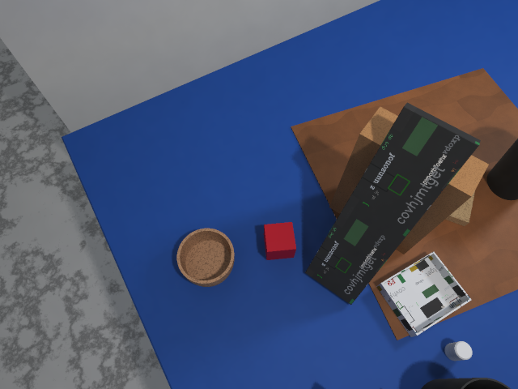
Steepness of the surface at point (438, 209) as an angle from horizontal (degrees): 90
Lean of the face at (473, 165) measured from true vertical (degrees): 90
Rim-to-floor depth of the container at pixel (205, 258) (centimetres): 2.7
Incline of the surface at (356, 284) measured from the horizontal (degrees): 63
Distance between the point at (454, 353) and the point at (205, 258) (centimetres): 29.9
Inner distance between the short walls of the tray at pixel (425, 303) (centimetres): 7.6
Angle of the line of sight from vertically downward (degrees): 26
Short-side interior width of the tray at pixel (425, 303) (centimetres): 6.2
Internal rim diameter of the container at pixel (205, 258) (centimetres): 6.0
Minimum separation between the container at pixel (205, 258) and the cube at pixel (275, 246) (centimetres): 3.9
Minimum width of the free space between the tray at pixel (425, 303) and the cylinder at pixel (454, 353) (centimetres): 2.6
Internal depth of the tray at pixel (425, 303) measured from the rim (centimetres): 1.7
